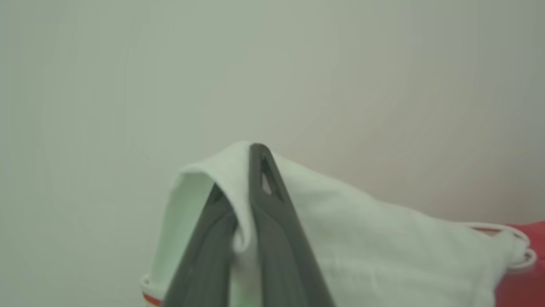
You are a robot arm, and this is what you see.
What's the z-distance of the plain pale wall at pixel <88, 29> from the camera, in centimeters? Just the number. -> 22.9
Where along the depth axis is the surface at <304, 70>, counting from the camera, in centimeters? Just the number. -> 28.1
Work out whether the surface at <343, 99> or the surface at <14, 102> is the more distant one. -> surface at <343, 99>
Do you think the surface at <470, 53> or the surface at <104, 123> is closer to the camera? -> surface at <104, 123>
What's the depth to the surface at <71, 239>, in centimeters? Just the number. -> 22.3
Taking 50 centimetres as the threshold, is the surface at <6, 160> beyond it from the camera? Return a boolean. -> False
